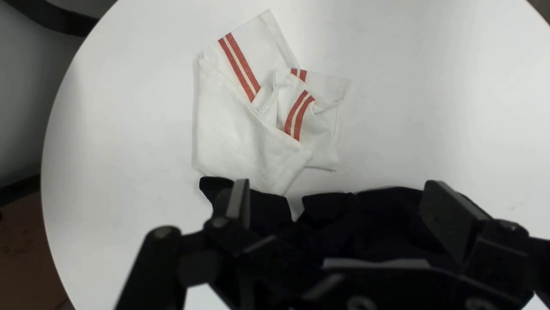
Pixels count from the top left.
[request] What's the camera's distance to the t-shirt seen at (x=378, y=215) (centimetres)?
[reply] 46.9
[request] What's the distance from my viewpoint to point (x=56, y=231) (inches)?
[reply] 21.8
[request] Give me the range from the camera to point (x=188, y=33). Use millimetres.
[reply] 468
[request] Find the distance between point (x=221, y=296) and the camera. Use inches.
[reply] 4.5
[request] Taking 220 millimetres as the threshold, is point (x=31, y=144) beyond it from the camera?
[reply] yes
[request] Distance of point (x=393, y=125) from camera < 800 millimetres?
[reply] yes
